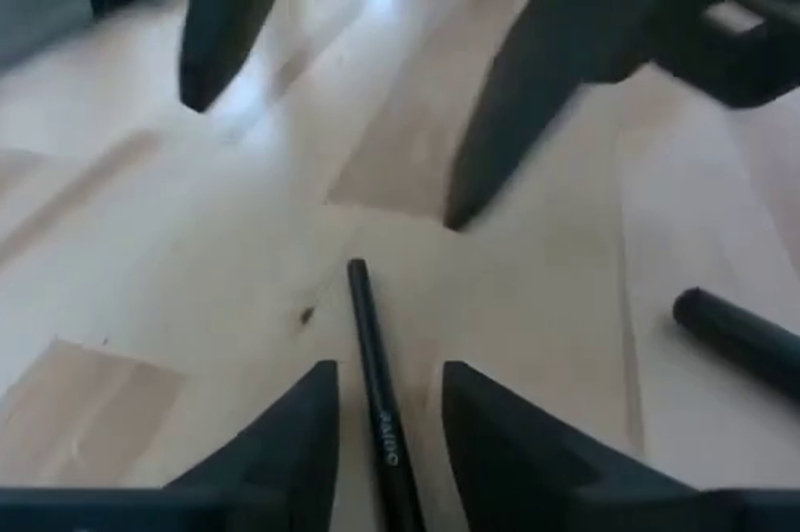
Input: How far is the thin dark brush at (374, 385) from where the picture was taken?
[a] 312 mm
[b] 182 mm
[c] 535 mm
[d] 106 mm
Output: [d]
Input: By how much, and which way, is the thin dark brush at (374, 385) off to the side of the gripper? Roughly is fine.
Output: 4 mm left
